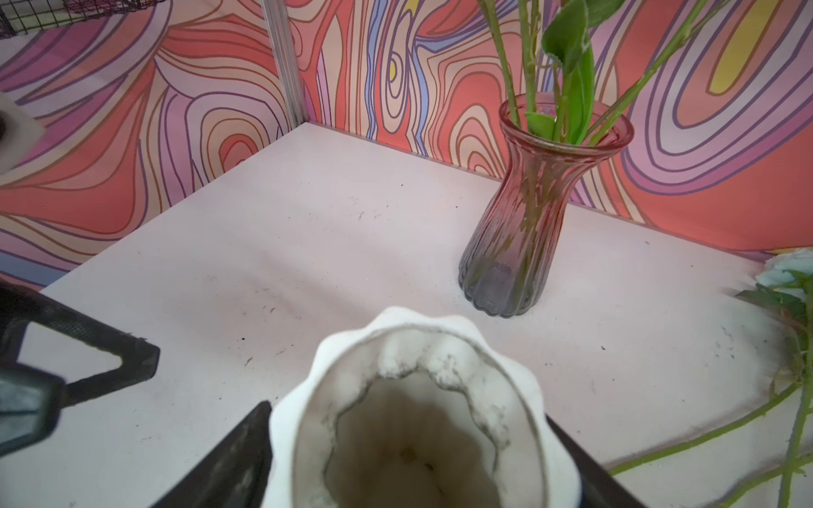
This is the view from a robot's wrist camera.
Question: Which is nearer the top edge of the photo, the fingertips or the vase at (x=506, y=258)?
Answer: the vase at (x=506, y=258)

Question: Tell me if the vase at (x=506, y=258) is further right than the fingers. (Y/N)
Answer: Y

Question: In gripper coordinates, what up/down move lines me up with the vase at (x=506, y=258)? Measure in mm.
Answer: down: 50

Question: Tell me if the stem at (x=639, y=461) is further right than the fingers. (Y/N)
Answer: Y

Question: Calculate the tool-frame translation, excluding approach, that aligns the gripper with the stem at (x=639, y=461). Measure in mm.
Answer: right: 233, down: 190

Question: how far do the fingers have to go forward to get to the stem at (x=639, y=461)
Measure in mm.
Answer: 89

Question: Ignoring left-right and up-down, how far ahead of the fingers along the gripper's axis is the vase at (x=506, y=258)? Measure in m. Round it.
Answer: 0.20

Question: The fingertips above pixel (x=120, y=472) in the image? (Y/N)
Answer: Y

